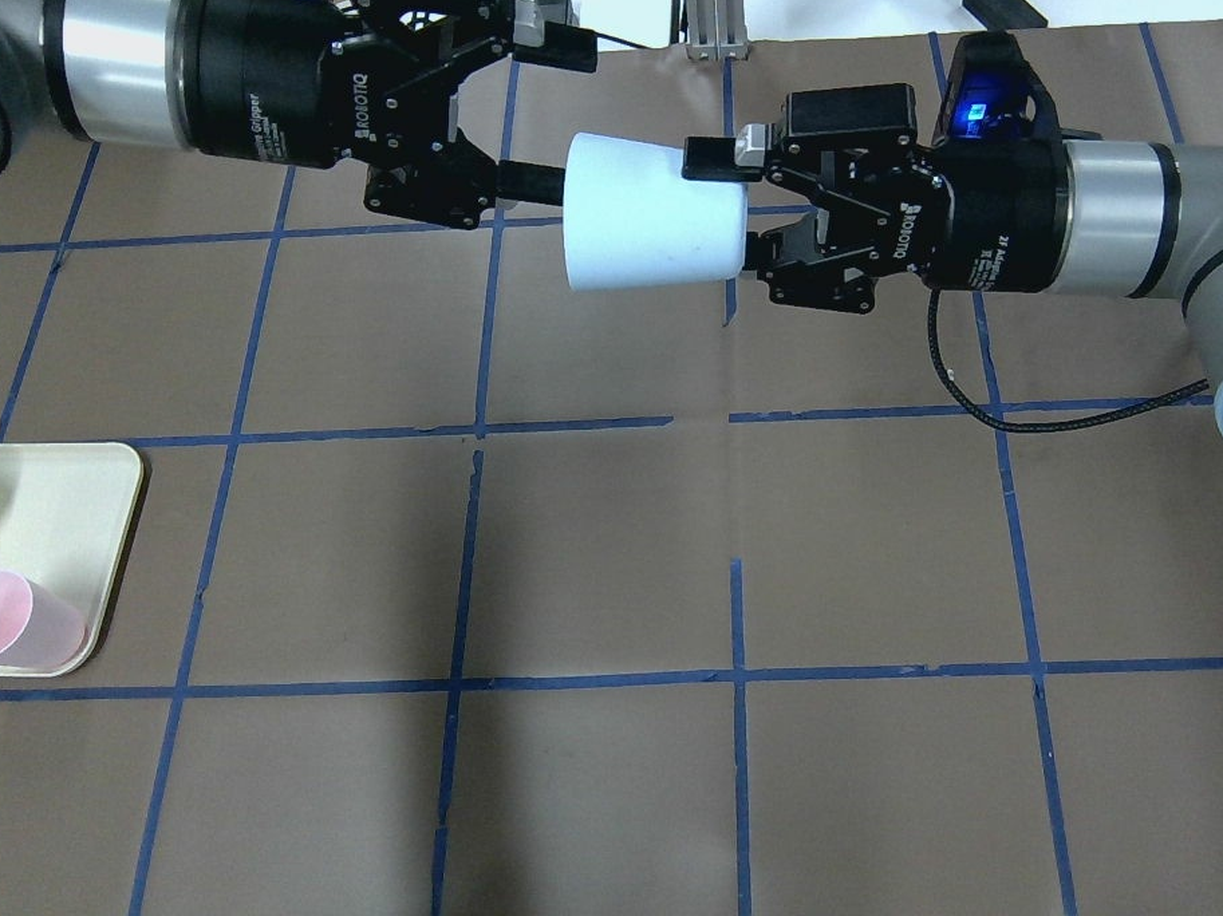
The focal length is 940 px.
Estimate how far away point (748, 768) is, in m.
0.75
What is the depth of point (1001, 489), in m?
0.84
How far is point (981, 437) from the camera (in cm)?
86.2
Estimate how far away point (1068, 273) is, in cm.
45.0
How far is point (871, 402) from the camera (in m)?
0.88
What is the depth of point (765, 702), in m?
0.77
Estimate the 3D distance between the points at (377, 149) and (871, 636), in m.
0.55
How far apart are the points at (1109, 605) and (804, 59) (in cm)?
66.8
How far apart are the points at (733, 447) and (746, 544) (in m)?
0.09
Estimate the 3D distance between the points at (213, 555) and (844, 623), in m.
0.58
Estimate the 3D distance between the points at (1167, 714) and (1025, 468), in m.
0.23
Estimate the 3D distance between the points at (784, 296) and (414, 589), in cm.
49.0
